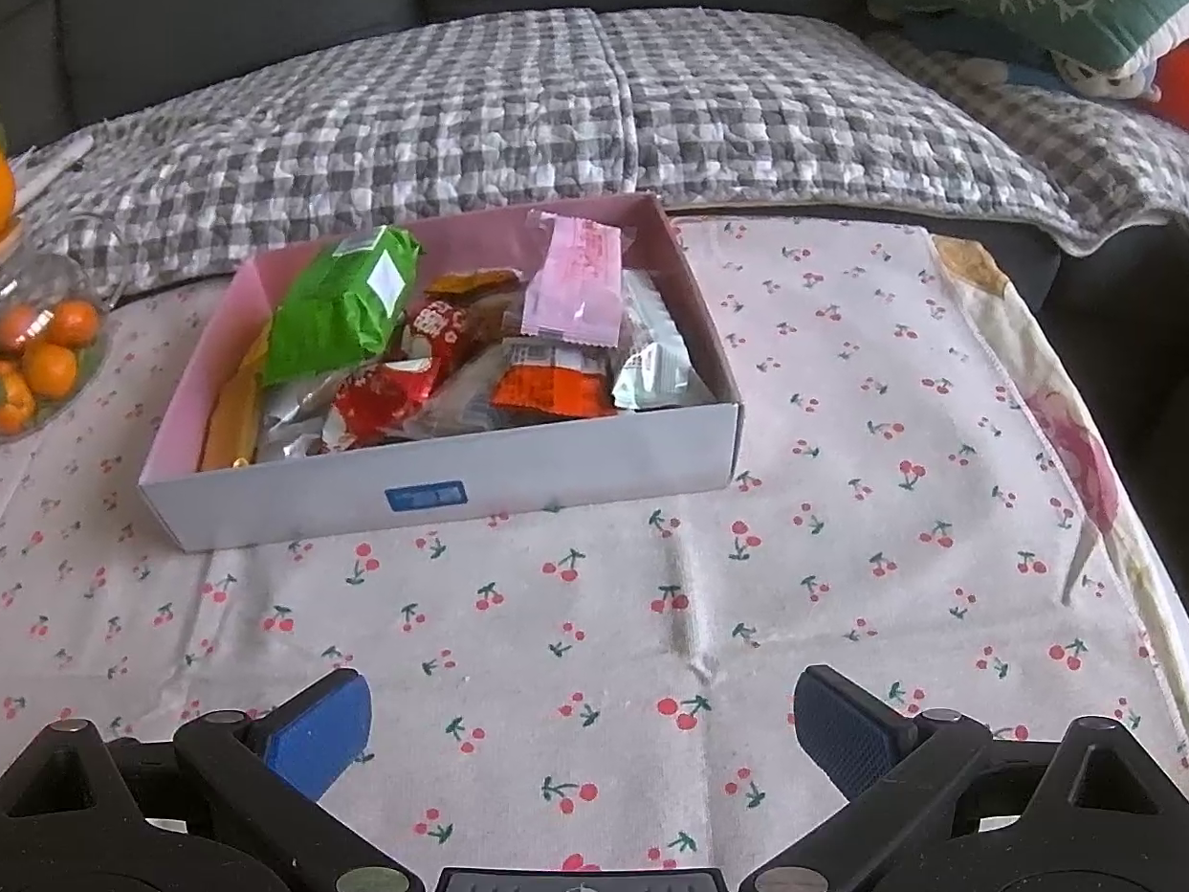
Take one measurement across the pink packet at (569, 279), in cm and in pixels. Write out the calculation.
True size ≈ 3.5 cm
Edges: (536, 275), (621, 286)
Size in pixels = sqrt((621 - 536)^2 + (286 - 275)^2) = 86 px
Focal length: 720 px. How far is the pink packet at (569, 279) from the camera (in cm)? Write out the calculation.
Distance from the camera = focal length * true size / size in pixels = 720 * 3.5 / 86 = 29.3 cm
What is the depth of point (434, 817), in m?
0.207
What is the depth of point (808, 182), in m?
0.410
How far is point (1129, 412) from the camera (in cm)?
47.9
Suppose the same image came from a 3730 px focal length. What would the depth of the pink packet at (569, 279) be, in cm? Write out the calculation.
Distance from the camera = focal length * true size / size in pixels = 3730 * 3.5 / 86 = 151.8 cm
